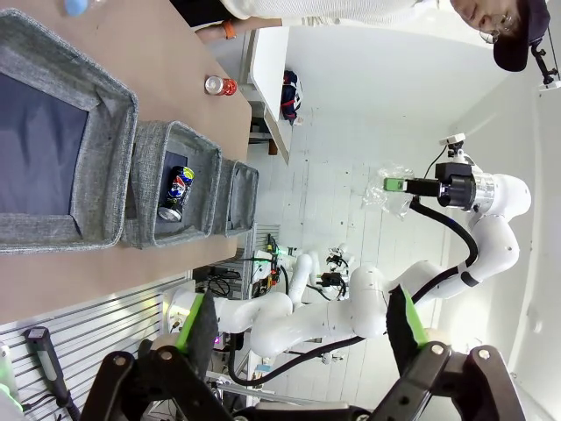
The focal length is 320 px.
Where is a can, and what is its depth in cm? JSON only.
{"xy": [170, 210], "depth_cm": 62.0}
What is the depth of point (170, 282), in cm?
100.4
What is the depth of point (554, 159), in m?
1.456
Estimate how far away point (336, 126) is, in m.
3.636
